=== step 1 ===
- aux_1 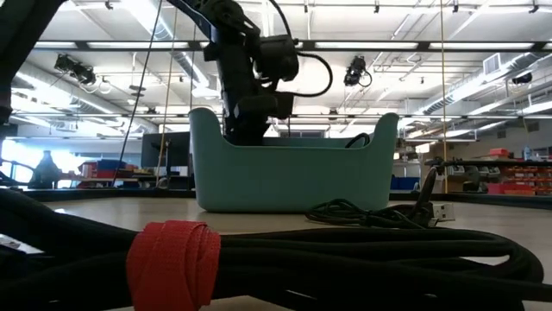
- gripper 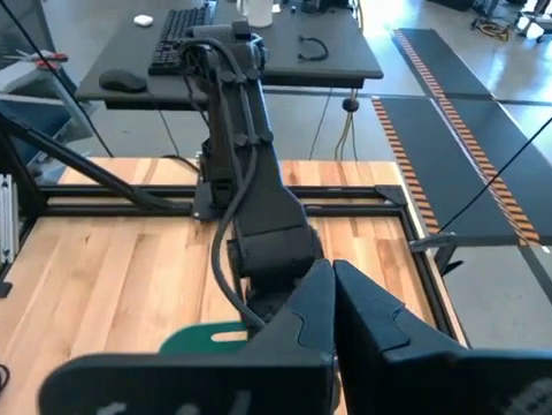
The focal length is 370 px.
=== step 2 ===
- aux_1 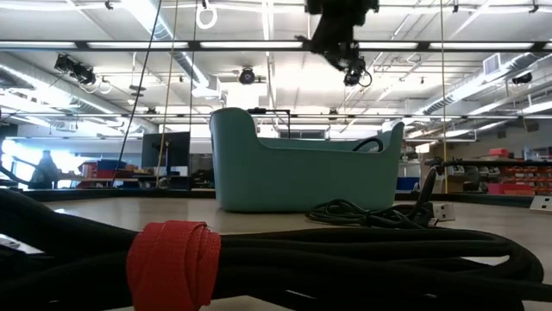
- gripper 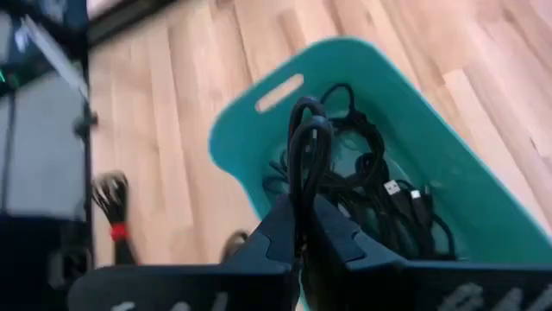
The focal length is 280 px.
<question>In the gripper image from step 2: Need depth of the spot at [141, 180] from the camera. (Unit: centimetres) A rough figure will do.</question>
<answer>Somewhere near 45 centimeters.</answer>
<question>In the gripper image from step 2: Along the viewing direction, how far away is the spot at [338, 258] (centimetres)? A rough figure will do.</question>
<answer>That's 6 centimeters.</answer>
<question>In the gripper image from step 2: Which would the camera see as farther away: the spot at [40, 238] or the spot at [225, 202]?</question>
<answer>It's the spot at [40, 238].</answer>
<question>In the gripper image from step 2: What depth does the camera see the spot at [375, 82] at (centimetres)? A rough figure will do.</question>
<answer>It's 29 centimeters away.</answer>
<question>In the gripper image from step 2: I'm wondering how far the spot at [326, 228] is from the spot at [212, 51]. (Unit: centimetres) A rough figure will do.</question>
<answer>Just about 46 centimeters.</answer>
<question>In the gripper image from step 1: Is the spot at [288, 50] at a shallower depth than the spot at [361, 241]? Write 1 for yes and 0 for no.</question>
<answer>0</answer>
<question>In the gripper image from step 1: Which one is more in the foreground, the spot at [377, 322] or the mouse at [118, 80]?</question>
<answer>Closer: the spot at [377, 322]</answer>
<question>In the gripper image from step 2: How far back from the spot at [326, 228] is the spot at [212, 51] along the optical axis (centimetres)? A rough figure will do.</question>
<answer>Looks like 39 centimeters.</answer>
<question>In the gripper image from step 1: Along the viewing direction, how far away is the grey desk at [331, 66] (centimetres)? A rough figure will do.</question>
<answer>Maybe 96 centimeters.</answer>
